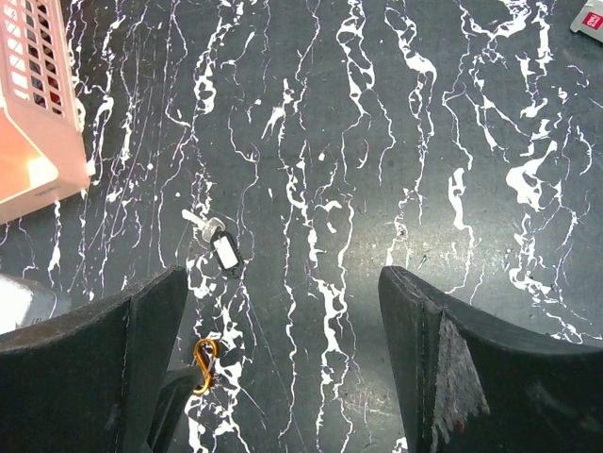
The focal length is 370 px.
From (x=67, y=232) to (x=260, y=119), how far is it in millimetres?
256

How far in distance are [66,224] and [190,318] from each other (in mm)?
193

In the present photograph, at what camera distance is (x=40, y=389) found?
62mm

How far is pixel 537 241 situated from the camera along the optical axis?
0.293 meters

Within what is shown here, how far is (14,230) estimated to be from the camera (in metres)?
0.438

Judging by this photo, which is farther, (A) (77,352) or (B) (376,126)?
(B) (376,126)

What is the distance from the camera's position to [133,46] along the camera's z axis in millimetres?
426

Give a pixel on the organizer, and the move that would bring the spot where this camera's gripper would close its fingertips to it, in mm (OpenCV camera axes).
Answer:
(33, 113), offset (-265, -135, 222)

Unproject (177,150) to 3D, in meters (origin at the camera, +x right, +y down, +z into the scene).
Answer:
(-0.132, -0.084, 0.392)

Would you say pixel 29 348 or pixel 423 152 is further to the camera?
pixel 423 152

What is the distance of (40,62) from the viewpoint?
40.6 cm

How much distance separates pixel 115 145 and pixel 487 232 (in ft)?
1.284

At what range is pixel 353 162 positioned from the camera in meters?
0.340

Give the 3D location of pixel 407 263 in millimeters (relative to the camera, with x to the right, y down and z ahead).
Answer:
(90, 29, 317)

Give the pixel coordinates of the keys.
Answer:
[219, 243]

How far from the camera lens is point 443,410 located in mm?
87

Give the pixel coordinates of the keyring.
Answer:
(203,366)

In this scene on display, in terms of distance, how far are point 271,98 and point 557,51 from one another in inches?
9.93

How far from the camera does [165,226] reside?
384mm

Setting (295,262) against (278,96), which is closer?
(295,262)
